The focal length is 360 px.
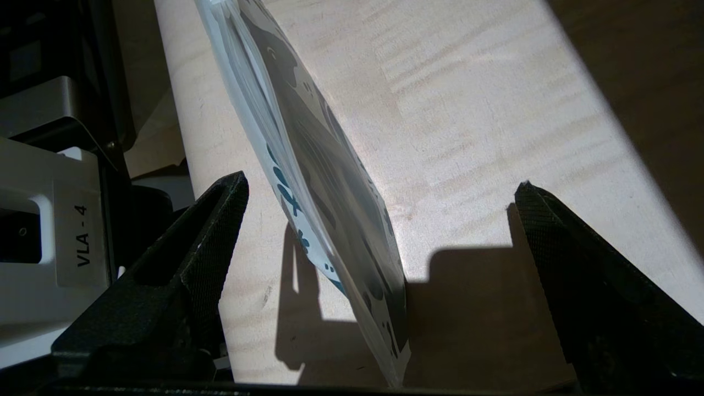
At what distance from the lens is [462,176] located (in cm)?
15.9

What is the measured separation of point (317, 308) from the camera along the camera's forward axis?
16.2cm

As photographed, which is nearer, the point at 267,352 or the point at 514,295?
the point at 514,295

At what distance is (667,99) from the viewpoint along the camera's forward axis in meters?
0.146

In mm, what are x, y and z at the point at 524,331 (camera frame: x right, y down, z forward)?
(68, 54, 141)

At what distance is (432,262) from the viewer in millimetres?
155

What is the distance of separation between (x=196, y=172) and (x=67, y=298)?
216 mm

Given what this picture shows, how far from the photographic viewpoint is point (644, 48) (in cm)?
15.2

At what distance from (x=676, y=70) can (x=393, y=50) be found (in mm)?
122

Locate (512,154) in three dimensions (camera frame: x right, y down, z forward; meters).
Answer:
(0.070, -0.019, 0.156)

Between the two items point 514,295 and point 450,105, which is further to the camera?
point 450,105

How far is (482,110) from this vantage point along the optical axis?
0.163 m

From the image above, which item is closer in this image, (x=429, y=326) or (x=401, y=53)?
(x=429, y=326)

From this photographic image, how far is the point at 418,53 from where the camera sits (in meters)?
0.176

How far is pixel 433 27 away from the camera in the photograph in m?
0.177

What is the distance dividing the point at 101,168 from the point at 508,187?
418 millimetres

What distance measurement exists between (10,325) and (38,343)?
77mm
